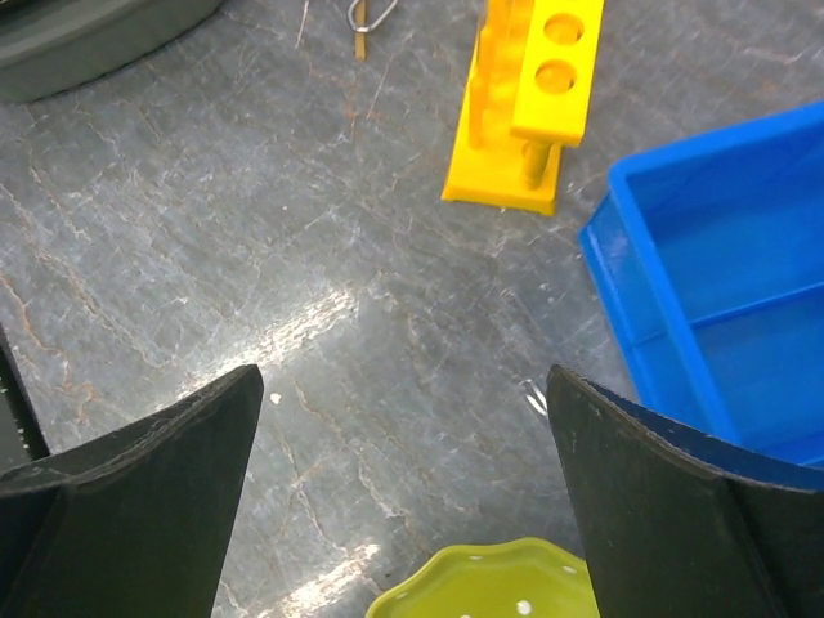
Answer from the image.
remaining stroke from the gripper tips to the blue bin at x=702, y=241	17 cm
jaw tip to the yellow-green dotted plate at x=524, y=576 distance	20 cm
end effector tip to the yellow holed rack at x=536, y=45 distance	22 cm
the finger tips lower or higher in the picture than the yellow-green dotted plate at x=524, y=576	higher
